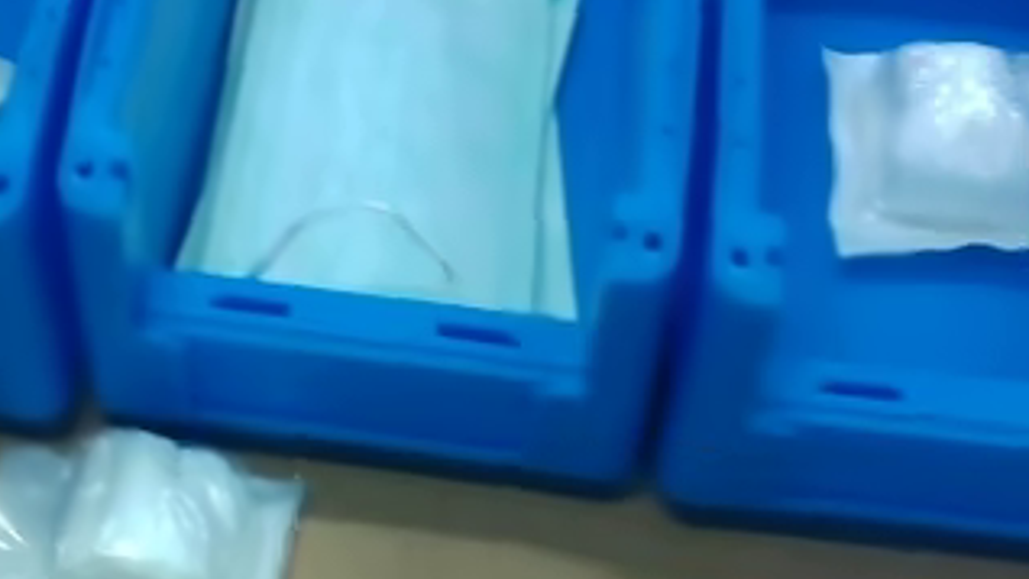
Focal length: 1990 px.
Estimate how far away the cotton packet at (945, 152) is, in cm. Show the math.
Real span: about 6.2 cm
Endpoints: (942, 42), (948, 246)
Span in the image = sqrt((948 - 942)^2 + (246 - 42)^2) = 204 px
Distance from the camera = focal length * real span / span in the image = 1990 * 6.2 / 204 = 60.5 cm
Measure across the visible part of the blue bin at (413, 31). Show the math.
Real span: about 14.8 cm
Endpoints: (99, 5), (692, 55)
Span in the image = sqrt((692 - 99)^2 + (55 - 5)^2) = 595 px
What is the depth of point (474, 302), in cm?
57.3
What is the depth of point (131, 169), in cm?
48.6
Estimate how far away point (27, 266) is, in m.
0.496
